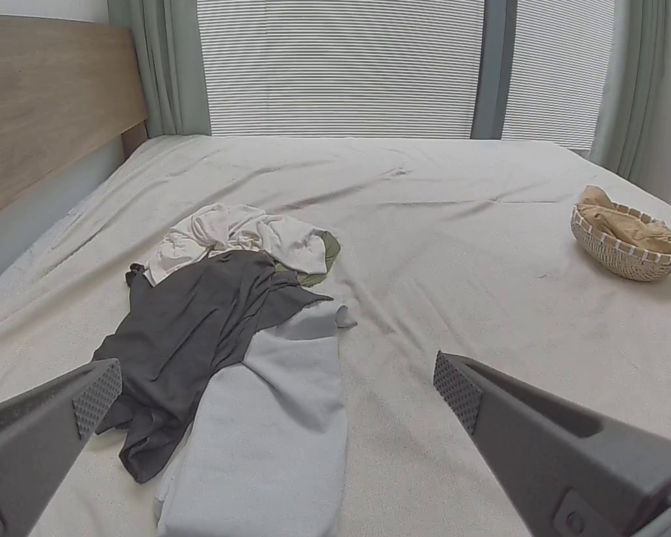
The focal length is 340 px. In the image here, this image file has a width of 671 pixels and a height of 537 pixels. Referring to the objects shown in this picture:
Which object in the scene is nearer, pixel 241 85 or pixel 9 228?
pixel 9 228

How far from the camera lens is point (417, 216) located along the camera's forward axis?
0.772 meters

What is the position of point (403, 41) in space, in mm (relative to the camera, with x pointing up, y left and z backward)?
(992, -346, -1297)

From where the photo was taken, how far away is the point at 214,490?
0.253 meters

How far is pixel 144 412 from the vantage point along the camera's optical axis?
0.299m

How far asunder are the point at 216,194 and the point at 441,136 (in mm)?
1260

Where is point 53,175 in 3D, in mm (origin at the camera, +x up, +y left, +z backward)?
(193, 664, -601)

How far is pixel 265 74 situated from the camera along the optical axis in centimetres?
126.5

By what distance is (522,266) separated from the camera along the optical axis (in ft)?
2.099

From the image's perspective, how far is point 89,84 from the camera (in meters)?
0.709

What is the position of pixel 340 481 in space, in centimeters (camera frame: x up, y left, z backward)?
(-20.4, -1.1, -30.8)

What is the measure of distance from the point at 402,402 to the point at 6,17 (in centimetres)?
99.6

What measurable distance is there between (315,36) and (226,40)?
0.390 metres

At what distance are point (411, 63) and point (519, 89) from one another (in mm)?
557

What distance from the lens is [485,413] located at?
0.266 feet

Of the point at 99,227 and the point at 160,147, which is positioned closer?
the point at 99,227

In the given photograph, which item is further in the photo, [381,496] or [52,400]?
[381,496]

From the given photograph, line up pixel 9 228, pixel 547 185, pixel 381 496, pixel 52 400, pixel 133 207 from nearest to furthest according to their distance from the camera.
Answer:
pixel 52 400 → pixel 381 496 → pixel 9 228 → pixel 133 207 → pixel 547 185

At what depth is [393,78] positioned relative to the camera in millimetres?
1385

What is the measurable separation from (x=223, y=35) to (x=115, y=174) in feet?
2.590

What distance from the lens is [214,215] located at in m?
0.579

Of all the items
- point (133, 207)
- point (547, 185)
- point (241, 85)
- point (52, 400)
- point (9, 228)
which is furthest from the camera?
point (241, 85)

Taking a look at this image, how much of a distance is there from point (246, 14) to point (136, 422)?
1.466 meters
